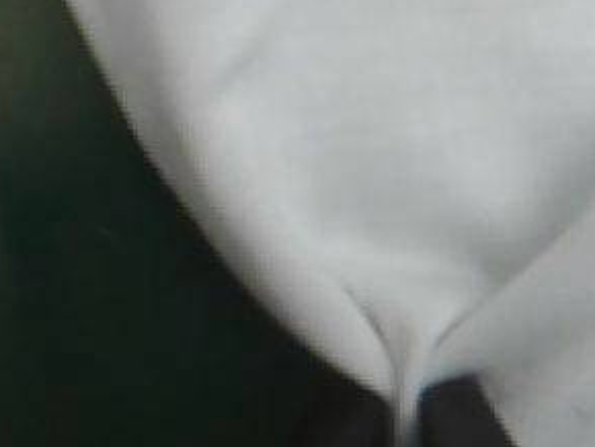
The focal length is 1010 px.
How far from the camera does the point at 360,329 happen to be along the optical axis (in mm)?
112

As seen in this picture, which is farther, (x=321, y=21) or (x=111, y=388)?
(x=111, y=388)

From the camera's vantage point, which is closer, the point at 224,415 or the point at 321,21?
the point at 321,21

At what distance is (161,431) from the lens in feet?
0.415

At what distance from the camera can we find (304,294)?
4.40 inches

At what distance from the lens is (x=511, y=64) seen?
0.102 m

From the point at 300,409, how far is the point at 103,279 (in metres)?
0.028

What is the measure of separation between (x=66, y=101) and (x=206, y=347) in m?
0.033

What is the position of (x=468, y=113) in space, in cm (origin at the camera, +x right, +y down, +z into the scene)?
(1.8, -1.1, 10.4)

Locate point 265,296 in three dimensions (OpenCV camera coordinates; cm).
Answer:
(-0.3, 0.8, 11.5)

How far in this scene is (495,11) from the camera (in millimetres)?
101

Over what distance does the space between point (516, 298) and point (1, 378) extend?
61 millimetres

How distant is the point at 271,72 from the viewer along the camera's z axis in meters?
0.104

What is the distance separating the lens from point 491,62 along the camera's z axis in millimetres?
102

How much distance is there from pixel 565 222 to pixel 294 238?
2.9cm

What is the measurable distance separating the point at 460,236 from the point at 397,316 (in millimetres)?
11

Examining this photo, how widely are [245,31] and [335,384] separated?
0.127 feet

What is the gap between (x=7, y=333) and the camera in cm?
12.2

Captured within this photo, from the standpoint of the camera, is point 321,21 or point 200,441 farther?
point 200,441

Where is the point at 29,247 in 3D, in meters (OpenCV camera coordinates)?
(-0.030, 0.002, 0.117)

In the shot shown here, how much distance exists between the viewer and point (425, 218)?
0.109 meters
